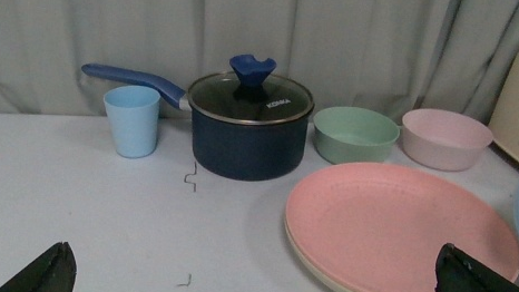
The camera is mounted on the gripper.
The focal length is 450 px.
> Give the lateral move that would center the gripper on the pink plate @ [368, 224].
Probably 6.8 inches right.
> In the direction the gripper is pointing, how far off is the pink plate?
About 12.3 inches along the axis.
